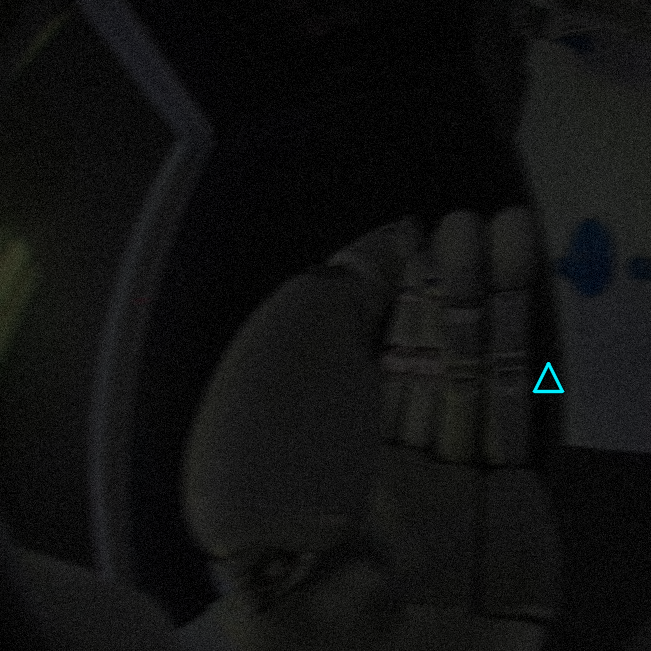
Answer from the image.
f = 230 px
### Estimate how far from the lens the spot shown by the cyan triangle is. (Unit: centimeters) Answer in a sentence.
Measured from the camera, the spot shown by the cyan triangle is 20.7 centimeters away.

